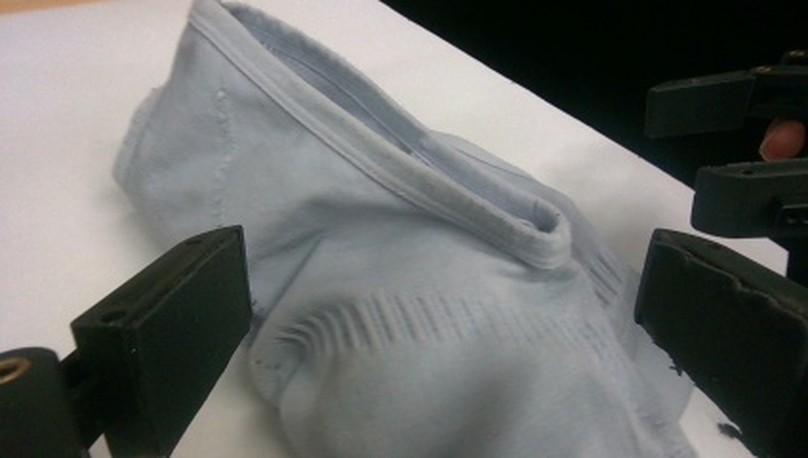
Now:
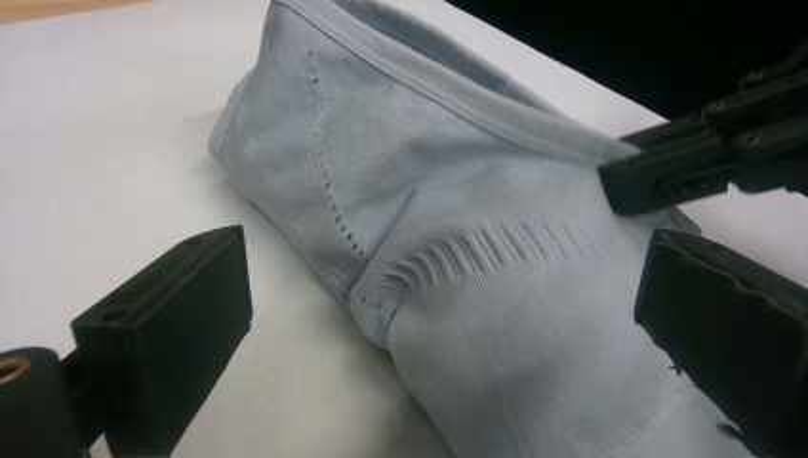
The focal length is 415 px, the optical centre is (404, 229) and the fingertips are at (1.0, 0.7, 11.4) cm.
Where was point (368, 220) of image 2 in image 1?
[268, 274]
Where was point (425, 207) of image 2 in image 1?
[323, 268]
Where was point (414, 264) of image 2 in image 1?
[308, 328]
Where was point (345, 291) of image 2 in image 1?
[246, 347]
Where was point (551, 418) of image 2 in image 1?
out of view
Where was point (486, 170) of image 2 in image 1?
[392, 234]
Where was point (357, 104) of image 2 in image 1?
[263, 152]
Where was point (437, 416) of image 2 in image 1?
out of view
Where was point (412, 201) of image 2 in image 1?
[311, 259]
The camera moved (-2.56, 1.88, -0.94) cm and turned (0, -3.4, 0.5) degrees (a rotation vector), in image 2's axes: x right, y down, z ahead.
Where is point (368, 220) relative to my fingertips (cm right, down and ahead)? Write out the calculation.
Match in image 1: (268, 274)
Lens distortion: small
With the camera's turn undone = (268, 274) rotated by (0, 3.4, -0.5) degrees = (295, 274)
Shift in x = 295 - 368 = -73 px
Pixels from centre = 295 - 404 = -109 px
Depth = (focal length * move right - pixels from centre * move ahead) / shift = (415 * (-2.56) - (-109) * (-0.94)) / (-73) = (-1062.4 - 102.46) / (-73) = -1164.86 / (-73) = 16.0 cm
Right of the camera = (x - centre x) * depth / focal length = (368 - 404) * 16.0 / 415 = -1.4 cm
Down from the camera = (y - centre y) * depth / focal length = (220 - 229) * 16.0 / 415 = -0.3 cm
From the fingertips = (right, down, depth) - fingertips = (-1.4, -0.3, 16.0) - (1.0, 0.7, 11.4) = (-2.4, -1.0, 4.6) cm
Would the fingertips close on that exact spot? no
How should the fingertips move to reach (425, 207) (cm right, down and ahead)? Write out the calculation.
Match in image 1: (323, 268)
Lens distortion: small
With the camera's turn undone = (323, 268) rotated by (0, 3.4, -0.5) degrees = (349, 268)
Shift in x = 349 - 425 = -76 px
Pixels from centre = 349 - 404 = -55 px
Depth = (focal length * move right - pixels from centre * move ahead) / shift = (415 * (-2.56) - (-55) * (-0.94)) / (-76) = (-1062.4 - 51.7) / (-76) = -1114.1 / (-76) = 14.7 cm
Right of the camera = (x - centre x) * depth / focal length = (425 - 404) * 14.7 / 415 = 0.7 cm
Down from the camera = (y - centre y) * depth / focal length = (207 - 229) * 14.7 / 415 = -0.8 cm
From the fingertips = (right, down, depth) - fingertips = (0.7, -0.8, 14.7) - (1.0, 0.7, 11.4) = (-0.3, -1.5, 3.3) cm
Would the fingertips close on that exact spot? no
